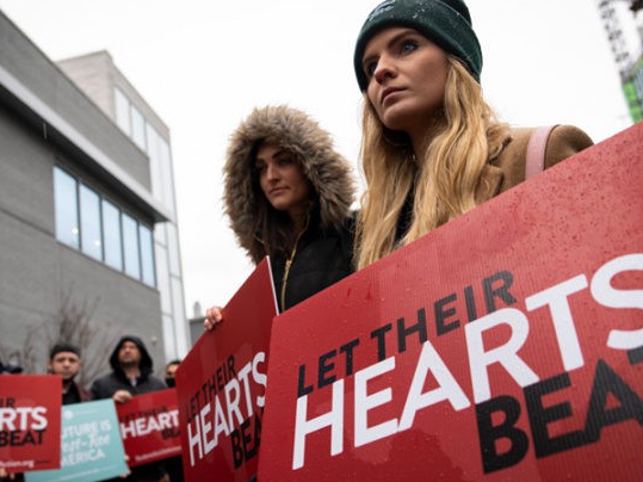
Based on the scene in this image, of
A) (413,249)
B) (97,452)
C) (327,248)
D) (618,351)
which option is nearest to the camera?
(618,351)

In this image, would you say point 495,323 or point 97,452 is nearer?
point 495,323

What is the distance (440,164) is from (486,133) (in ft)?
0.50

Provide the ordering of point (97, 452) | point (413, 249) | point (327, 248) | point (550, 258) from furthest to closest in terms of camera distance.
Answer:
point (97, 452)
point (327, 248)
point (413, 249)
point (550, 258)

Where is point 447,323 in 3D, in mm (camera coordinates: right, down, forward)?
(201, 132, 955)

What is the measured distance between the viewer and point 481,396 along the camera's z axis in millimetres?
856

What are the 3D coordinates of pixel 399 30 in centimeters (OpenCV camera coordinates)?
(22, -59, 168)

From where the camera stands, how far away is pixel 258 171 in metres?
2.87

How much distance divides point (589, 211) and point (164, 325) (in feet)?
63.3

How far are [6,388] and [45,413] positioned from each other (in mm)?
295

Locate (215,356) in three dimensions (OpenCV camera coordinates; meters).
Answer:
(-0.36, 0.39, 2.00)

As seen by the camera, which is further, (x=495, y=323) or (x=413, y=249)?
(x=413, y=249)

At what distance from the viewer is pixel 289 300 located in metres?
2.21

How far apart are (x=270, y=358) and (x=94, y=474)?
4169 millimetres

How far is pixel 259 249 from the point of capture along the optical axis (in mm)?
2690

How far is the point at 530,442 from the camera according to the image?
30.6 inches

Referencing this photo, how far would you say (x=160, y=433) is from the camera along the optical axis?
5.16m

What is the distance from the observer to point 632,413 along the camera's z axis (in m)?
0.71

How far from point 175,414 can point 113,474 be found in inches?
27.9

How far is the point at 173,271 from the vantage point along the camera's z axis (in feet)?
70.0

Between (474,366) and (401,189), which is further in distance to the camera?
(401,189)

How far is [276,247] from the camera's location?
8.65 ft

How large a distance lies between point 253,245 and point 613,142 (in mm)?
1967
